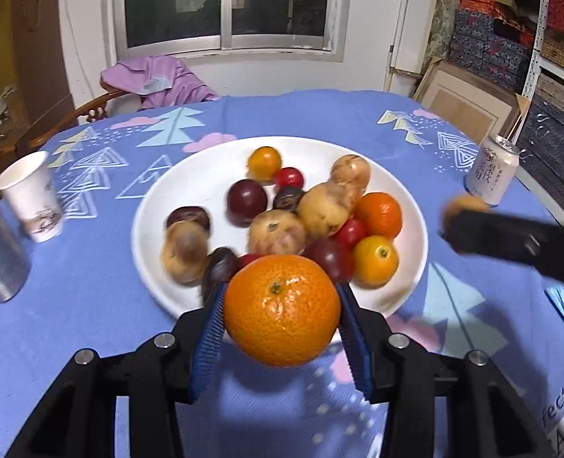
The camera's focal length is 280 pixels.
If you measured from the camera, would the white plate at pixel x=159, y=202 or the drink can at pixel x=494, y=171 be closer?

the white plate

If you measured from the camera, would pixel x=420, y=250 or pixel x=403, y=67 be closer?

pixel x=420, y=250

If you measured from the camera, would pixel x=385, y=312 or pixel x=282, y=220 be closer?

pixel x=385, y=312

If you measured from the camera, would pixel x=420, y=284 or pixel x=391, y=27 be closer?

pixel x=420, y=284

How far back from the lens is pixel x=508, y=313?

196mm

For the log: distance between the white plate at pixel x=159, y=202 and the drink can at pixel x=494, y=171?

408mm

